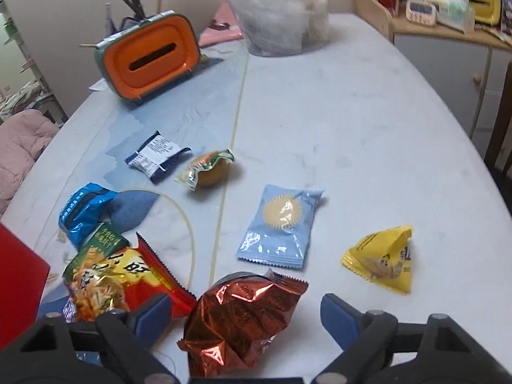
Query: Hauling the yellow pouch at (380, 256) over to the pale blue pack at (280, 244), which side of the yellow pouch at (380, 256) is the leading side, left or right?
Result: left
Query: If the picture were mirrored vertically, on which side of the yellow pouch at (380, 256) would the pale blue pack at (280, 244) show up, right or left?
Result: left
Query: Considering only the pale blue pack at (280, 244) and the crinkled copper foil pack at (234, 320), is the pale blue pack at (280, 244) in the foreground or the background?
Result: the background
